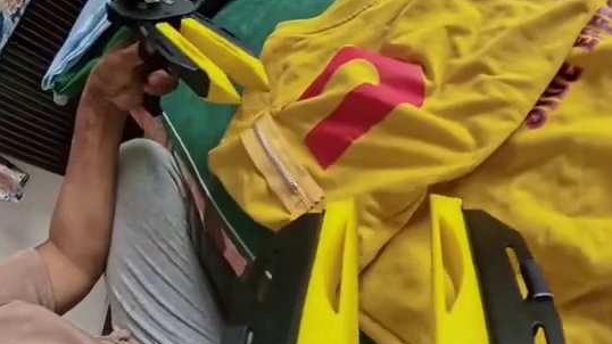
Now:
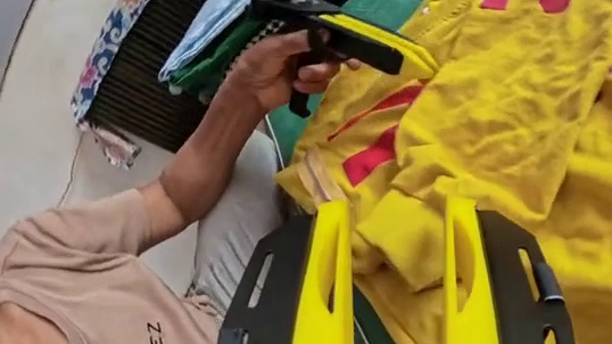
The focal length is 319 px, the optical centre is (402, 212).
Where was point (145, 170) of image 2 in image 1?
[35, 200]
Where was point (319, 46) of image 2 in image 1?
moved
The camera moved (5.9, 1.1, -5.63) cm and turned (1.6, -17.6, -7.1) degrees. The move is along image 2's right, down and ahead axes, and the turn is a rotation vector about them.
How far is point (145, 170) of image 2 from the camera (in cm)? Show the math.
In image 1: (35, 200)
Lens distortion: too large to triangulate
Depth by eye: about 110.6 cm
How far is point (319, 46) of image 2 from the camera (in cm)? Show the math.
In image 1: it moved, so can't triangulate
Depth by eye: about 26.9 cm
